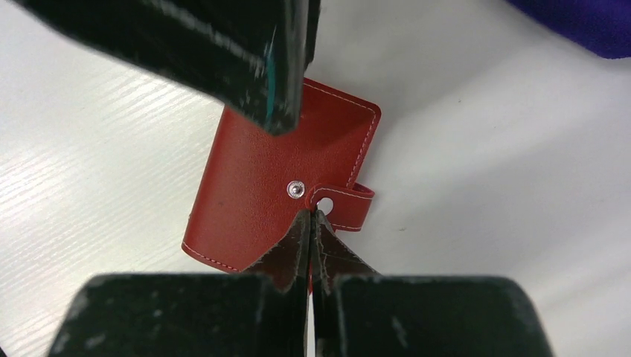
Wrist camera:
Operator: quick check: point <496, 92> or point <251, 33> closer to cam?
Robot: point <251, 33>
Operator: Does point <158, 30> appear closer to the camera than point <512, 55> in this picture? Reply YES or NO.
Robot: YES
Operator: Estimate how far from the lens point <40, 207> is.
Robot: 18.5 centimetres
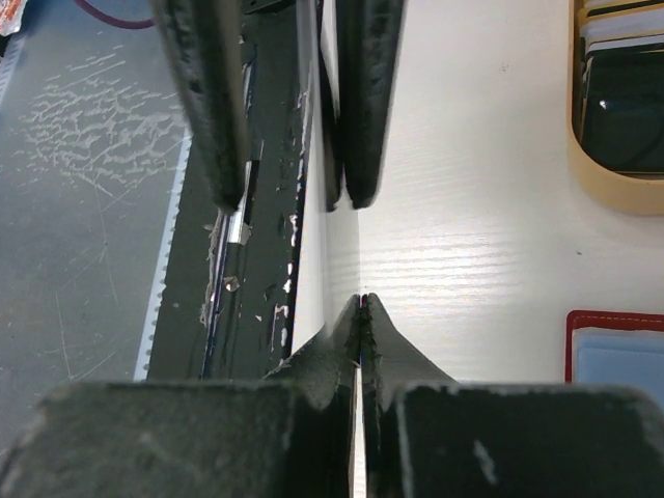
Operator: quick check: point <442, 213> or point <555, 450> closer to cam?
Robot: point <555, 450>
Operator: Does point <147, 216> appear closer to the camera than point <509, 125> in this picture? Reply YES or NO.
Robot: NO
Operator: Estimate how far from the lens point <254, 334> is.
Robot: 30.2 centimetres
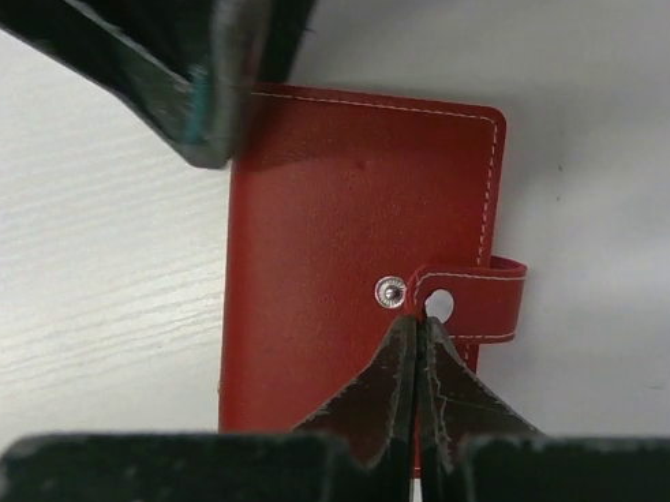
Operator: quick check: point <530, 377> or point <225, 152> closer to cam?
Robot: point <225, 152>
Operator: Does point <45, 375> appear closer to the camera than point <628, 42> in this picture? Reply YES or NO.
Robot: NO
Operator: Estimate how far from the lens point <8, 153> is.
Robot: 19.1 centimetres
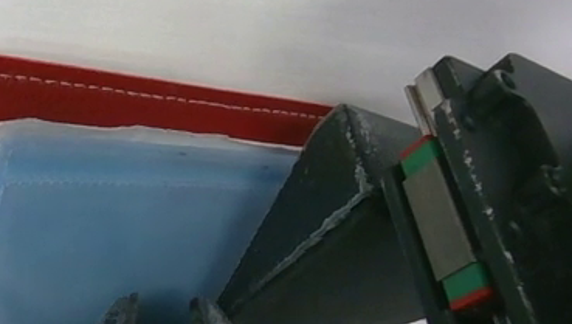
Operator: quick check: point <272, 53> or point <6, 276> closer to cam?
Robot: point <6, 276>
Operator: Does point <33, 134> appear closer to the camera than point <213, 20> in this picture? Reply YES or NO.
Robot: YES
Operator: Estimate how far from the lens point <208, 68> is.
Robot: 15.1 centimetres
